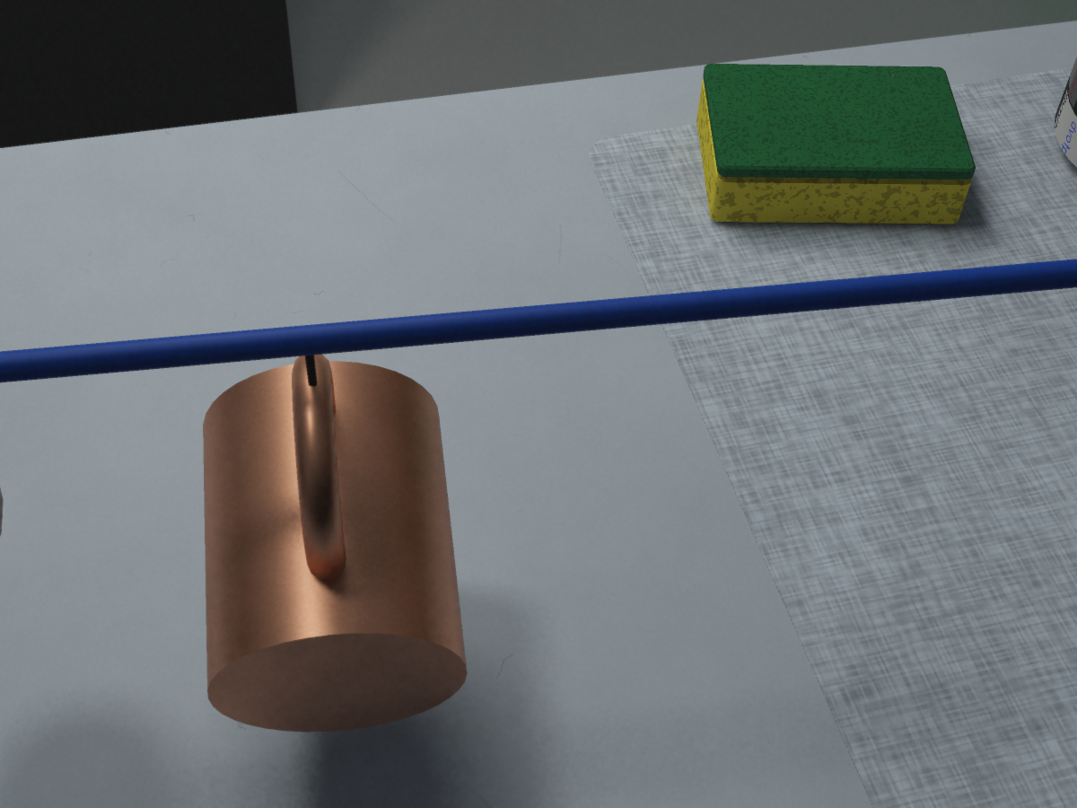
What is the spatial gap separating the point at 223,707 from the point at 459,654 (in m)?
0.07

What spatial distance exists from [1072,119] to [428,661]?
0.41 meters

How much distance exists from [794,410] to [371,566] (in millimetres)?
231

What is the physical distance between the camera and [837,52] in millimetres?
724

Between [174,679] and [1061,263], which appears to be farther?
[174,679]

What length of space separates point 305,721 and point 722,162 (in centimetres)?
29.8

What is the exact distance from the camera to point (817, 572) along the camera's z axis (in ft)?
1.75

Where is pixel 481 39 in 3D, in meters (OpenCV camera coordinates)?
(-0.082, -0.523, 2.214)

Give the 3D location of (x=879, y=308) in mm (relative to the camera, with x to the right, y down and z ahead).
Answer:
(136, -38, 616)

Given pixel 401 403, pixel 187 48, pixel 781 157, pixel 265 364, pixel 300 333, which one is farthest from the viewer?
pixel 187 48

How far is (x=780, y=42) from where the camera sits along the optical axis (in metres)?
2.23

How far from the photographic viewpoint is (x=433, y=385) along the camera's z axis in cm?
58.1

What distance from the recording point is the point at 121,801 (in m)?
0.47

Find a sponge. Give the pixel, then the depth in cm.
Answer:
(832, 144), 63.1 cm

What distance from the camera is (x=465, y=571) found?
527 mm

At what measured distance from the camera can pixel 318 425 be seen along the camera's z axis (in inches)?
14.83

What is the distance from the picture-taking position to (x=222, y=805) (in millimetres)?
469

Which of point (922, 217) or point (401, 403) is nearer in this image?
point (401, 403)
